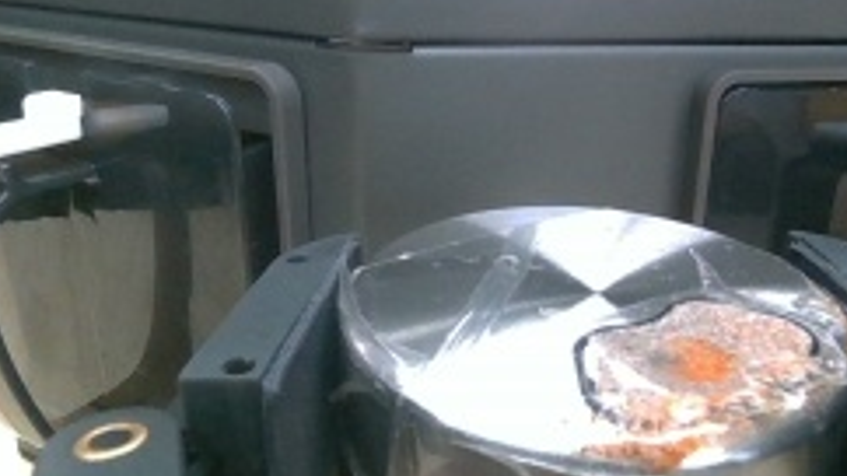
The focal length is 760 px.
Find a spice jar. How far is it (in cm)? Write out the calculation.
Pixel: (596, 397)
Opposite edges: (341, 434), (841, 434)
Apparent size = 841 - 341 = 500 px
Physical size ≈ 5.0 cm
Depth = focal length × physical size / apparent size = 760 × 5.0 / 500 = 7.6 cm
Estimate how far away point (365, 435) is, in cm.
7.7
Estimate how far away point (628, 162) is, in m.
0.134
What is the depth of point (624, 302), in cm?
8.5
